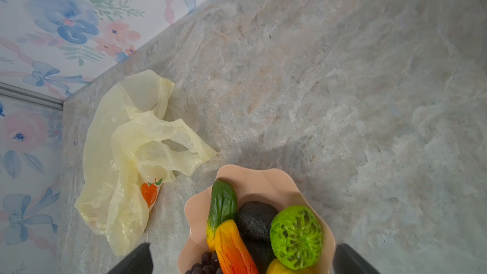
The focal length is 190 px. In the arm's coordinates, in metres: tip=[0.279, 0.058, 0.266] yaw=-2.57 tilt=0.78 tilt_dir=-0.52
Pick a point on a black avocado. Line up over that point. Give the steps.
Black avocado: pixel (255, 218)
Going straight down, the gripper lands at: (304, 213)
Offset right in the picture ≈ -0.080 m
Offset up in the picture ≈ -0.014 m
Picture right, in the arm's axes = (cos(yaw), sin(yaw)) = (cos(-2.57), sin(-2.57)) = (-0.841, -0.541)
Picture up, in the arm's axes = (-sin(yaw), cos(yaw)) = (0.541, -0.841)
Move = offset right · picture right + offset up · picture up = -0.080 · (-0.841, -0.541) + (-0.014) · (0.541, -0.841) = (0.060, 0.055) m
Target = tip + move = (0.279, 0.058) + (0.060, 0.055) = (0.339, 0.113) m
Length of the move = √(0.060² + 0.055²) = 0.081 m
Lined up to begin with (within 0.02 m)? 0.081 ≥ 0.02, so no
